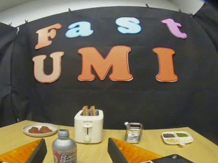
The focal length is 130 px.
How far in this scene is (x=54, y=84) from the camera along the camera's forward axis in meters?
0.847

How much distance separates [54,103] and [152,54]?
77.2cm

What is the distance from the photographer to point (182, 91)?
76.3 cm

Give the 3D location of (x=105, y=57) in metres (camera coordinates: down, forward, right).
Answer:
(-0.179, 0.823, -0.017)

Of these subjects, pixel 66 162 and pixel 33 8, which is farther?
pixel 33 8

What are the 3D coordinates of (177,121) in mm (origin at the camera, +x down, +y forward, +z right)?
(283, 753, 494)

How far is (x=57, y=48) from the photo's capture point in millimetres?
863

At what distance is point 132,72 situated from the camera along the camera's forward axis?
0.802m

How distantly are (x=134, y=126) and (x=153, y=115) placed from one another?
0.808 feet

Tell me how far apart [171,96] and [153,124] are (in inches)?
9.23

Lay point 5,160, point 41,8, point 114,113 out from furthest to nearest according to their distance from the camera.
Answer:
1. point 41,8
2. point 114,113
3. point 5,160

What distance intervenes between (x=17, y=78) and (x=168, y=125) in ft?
3.908

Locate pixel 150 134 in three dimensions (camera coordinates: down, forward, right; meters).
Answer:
(0.313, 0.616, 0.241)

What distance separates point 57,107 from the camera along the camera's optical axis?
83.4 centimetres

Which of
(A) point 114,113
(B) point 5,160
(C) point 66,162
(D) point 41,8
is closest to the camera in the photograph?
(B) point 5,160

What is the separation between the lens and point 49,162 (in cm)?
28.8

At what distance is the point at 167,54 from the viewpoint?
78.8cm

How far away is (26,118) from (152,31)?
122.3 centimetres

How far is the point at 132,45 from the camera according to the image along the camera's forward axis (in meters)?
0.812

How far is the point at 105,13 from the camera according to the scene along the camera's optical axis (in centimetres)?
84.8

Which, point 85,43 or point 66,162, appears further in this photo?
point 85,43

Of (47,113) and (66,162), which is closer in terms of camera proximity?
(66,162)

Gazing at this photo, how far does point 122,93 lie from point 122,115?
0.530 feet
